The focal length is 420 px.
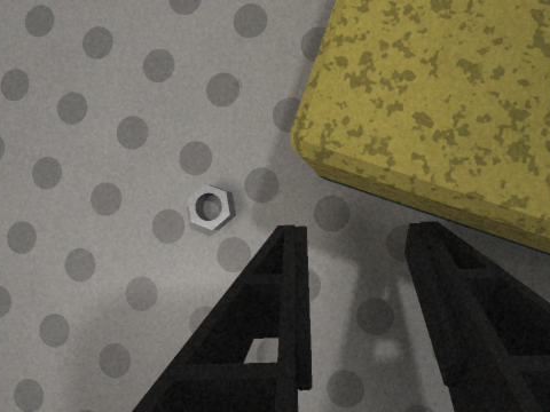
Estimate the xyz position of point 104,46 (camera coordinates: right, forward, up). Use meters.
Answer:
(-0.044, 0.113, 0.042)

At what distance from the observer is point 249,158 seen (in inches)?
4.08

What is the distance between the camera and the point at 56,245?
0.372ft

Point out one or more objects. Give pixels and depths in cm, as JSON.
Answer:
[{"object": "nut", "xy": [199, 204], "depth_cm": 10.3}]

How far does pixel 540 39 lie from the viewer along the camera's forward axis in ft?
0.183

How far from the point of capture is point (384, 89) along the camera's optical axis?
0.197ft

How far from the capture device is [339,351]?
98mm

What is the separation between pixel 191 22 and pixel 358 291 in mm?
78

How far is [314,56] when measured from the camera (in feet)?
0.332

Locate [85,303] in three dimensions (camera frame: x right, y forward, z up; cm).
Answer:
(-4.8, 11.1, -2.5)

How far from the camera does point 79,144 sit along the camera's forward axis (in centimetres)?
11.3

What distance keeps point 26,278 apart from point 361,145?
9.9cm

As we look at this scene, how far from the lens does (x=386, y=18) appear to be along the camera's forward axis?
6.0cm

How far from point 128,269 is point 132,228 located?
10mm
